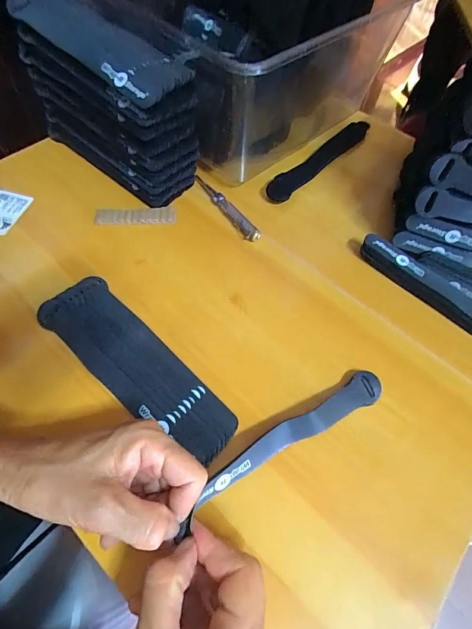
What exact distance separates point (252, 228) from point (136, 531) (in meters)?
0.296

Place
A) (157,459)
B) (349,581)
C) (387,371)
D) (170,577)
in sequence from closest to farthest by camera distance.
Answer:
(170,577) < (157,459) < (349,581) < (387,371)

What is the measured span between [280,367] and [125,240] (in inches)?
8.37

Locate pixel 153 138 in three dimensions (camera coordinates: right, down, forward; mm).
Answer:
(-81, -174, 338)

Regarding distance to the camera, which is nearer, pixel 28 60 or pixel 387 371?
pixel 387 371

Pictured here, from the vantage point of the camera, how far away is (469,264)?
0.353m

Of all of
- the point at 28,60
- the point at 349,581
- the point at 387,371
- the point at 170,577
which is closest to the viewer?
the point at 170,577

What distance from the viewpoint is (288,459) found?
0.261 meters

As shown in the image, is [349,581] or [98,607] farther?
[98,607]

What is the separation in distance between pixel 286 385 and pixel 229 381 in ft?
0.162

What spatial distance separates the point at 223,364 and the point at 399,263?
0.685 feet

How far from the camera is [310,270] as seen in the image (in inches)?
14.11

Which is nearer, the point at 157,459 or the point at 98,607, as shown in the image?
the point at 157,459

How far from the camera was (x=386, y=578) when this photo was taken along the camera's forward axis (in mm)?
232

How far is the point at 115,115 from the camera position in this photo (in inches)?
13.52

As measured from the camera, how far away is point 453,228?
33.3 cm

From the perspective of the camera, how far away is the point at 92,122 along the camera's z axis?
38.1 cm

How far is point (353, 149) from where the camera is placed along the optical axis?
1.545 feet

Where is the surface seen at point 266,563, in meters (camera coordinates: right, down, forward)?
(0.020, 0.170, 0.233)

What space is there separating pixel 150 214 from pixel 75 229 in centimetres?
8.3

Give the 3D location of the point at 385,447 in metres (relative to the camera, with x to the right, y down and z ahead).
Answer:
(0.120, 0.106, 0.273)

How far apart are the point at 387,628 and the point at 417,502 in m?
0.081

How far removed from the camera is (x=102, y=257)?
0.352m
